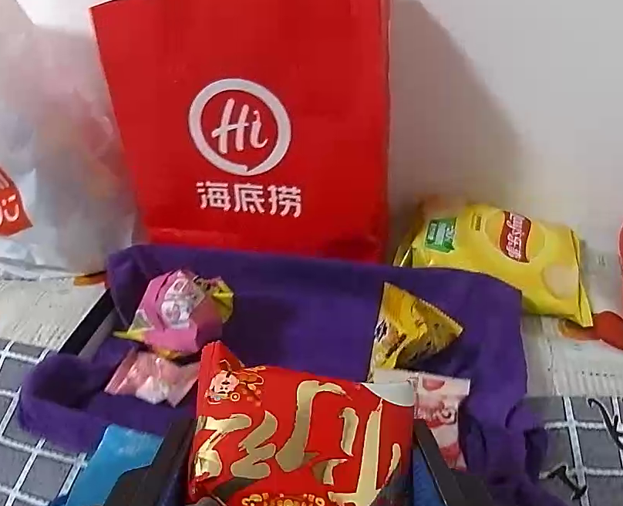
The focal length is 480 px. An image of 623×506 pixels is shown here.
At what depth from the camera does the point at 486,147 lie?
0.44m

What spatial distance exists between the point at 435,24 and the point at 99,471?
0.43 meters

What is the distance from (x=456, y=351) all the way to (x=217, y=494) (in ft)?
0.96

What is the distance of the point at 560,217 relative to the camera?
46.3 centimetres

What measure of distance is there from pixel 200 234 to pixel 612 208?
434 millimetres

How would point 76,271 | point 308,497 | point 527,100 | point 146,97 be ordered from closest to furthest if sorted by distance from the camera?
point 308,497
point 146,97
point 527,100
point 76,271

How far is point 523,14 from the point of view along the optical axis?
1.179ft

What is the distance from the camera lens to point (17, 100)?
347mm

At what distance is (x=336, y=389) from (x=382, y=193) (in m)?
0.29

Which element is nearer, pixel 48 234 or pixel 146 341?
pixel 146 341

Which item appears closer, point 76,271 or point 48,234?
point 48,234

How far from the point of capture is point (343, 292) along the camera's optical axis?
407 mm

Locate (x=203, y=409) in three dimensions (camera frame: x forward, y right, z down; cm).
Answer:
(9.7, -2.4, 3.4)

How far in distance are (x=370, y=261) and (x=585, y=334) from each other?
0.686 ft

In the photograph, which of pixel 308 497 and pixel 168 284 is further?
pixel 168 284

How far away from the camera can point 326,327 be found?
0.38 m

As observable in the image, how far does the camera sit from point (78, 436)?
0.27 m

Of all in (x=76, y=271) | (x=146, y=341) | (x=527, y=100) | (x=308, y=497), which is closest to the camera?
(x=308, y=497)

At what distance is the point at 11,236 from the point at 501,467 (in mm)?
485

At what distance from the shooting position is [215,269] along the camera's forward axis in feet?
1.41

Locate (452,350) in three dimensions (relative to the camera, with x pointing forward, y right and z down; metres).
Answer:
(0.349, 0.109, 0.074)

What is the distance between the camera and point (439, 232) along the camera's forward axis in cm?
42.0

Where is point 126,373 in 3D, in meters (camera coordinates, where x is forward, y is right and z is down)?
(0.326, -0.138, 0.088)
